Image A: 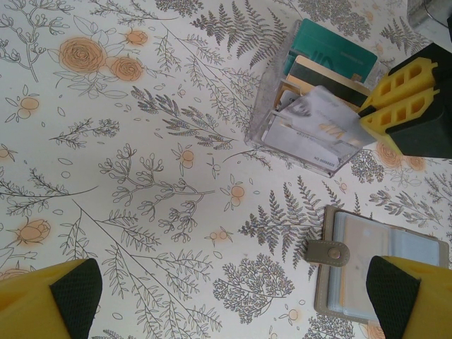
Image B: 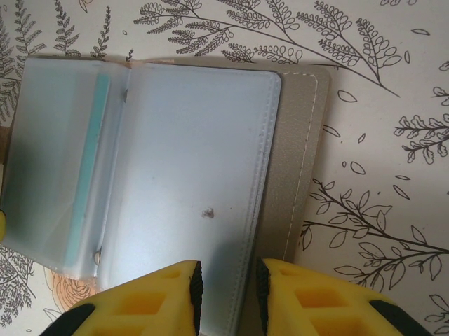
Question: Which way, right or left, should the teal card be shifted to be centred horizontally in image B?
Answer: Right.

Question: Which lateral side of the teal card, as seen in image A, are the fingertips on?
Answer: Left.

